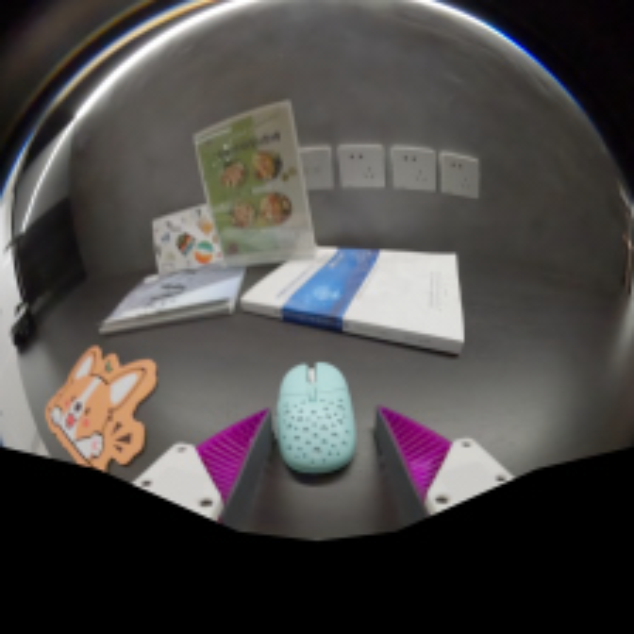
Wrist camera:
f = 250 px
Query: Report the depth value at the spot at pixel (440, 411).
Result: approximately 18.9 centimeters
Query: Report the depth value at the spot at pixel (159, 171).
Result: approximately 47.1 centimeters
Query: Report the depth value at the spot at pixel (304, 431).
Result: approximately 15.3 centimeters
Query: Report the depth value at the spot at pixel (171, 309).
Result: approximately 35.4 centimeters
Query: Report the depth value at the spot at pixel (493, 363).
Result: approximately 22.1 centimeters
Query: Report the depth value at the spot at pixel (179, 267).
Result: approximately 54.5 centimeters
